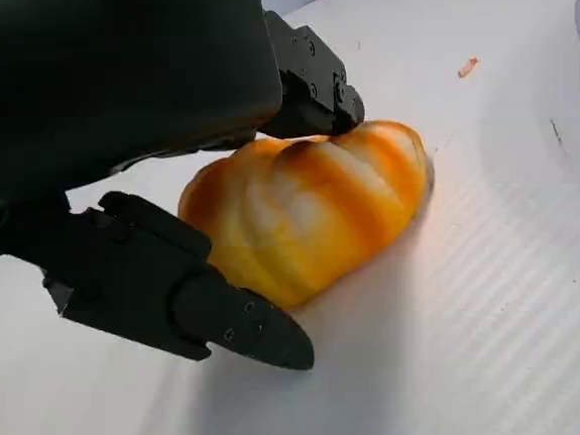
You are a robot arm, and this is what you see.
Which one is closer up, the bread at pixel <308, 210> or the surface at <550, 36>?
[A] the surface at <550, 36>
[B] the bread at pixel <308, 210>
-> [B] the bread at pixel <308, 210>
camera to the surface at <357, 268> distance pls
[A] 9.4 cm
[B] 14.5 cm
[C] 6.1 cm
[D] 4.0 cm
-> [B] 14.5 cm
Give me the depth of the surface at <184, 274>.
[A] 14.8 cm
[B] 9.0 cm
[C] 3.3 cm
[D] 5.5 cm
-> [B] 9.0 cm
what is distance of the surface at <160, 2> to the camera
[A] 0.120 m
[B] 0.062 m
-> [B] 0.062 m
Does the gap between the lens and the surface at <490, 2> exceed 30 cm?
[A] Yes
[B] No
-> [B] No
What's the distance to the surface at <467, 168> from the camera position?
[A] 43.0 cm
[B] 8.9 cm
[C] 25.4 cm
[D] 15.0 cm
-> [D] 15.0 cm
